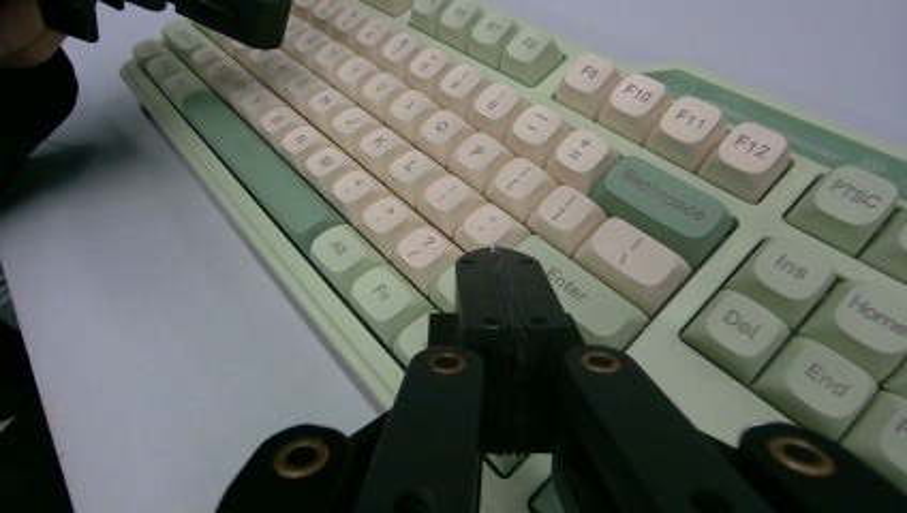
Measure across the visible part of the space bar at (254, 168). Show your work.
Real size ≈ 1.6 cm
Edges: (242, 180), (272, 152)
Apparent size = √((272 − 242)² + (180 − 152)²) = 41 px
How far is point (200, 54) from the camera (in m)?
0.230
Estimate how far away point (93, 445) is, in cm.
16.0
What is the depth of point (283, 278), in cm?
15.8
